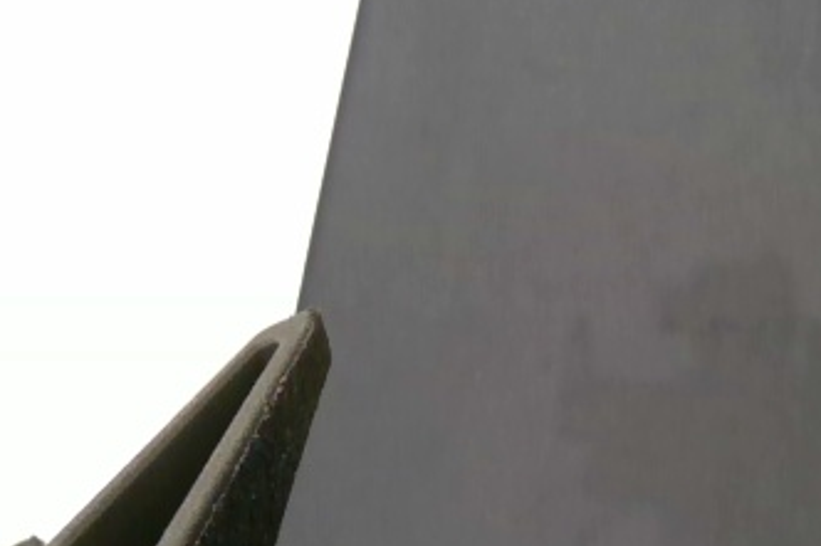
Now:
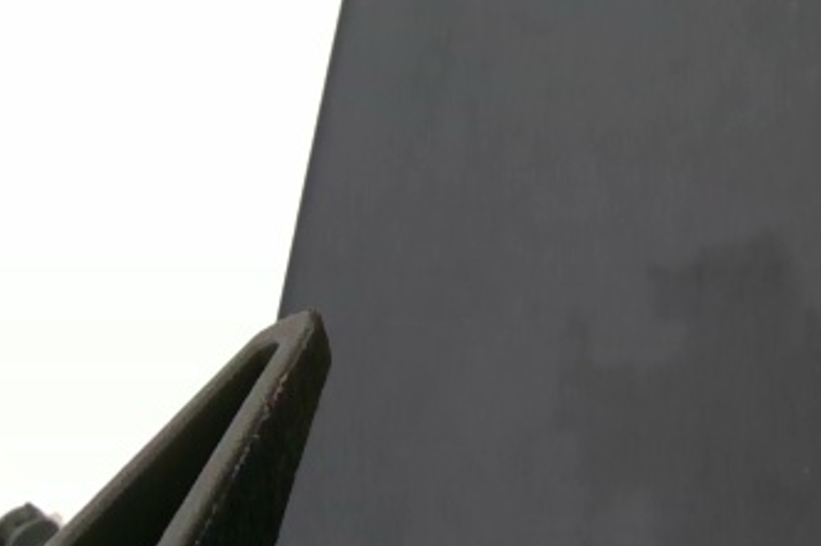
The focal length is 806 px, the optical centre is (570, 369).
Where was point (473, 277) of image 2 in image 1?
[475, 297]
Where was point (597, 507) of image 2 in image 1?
[603, 526]
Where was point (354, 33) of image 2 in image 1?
[352, 53]
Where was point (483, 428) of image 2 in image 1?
[487, 448]
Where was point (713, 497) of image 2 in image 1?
[719, 514]
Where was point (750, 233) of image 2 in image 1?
[750, 248]
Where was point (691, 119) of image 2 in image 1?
[689, 135]
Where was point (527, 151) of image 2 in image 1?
[527, 169]
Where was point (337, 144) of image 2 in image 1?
[336, 165]
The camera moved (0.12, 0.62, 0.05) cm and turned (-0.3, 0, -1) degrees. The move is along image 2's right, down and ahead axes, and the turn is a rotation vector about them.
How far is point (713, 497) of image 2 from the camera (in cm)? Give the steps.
Match in image 1: (719, 514)
Lens distortion: small
Without the rotation = (719, 514) rotated by (0.3, 0, 1) degrees = (716, 512)
Shift in y = 512 - 497 = 15 px
Pixels from centre = 512 - 369 = 143 px
Depth = (focal length * move down - pixels from centre * move ahead) / shift = (806 * 0.62 - 143 * 0.05) / 15 = (499.72 - 7.15) / 15 = 492.57 / 15 = 32.8 cm
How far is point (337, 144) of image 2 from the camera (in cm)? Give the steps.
Match in image 1: (336, 165)
Lens distortion: small
Without the rotation = (336, 165) rotated by (0.3, 0, 1) degrees = (339, 156)
Shift in y = 156 - 144 = 12 px
Pixels from centre = 156 - 369 = -213 px
Depth = (focal length * move down - pixels from centre * move ahead) / shift = (806 * 0.62 - (-213) * 0.05) / 12 = (499.72 - (-10.65)) / 12 = 510.37 / 12 = 42.5 cm
